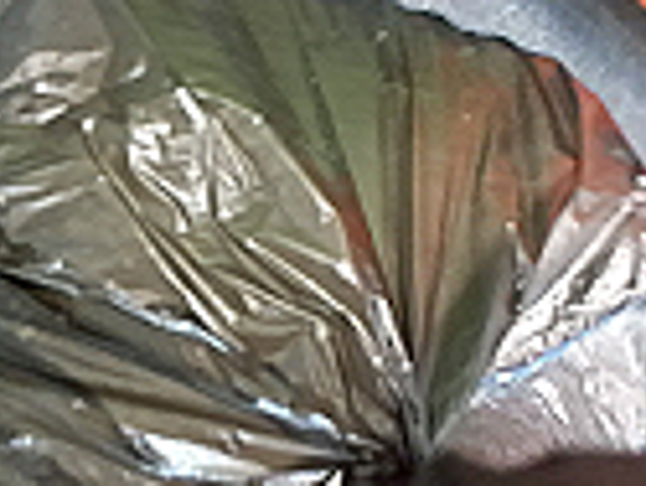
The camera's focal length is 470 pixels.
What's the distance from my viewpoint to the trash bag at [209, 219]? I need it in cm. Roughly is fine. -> 13 cm
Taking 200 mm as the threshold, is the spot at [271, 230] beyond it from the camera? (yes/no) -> No
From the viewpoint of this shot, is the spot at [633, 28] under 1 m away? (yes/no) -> Yes
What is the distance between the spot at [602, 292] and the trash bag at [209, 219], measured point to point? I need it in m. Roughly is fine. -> 0.12 m
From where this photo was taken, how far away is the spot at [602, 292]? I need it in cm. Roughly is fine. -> 14 cm
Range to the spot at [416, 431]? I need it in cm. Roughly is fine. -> 12 cm
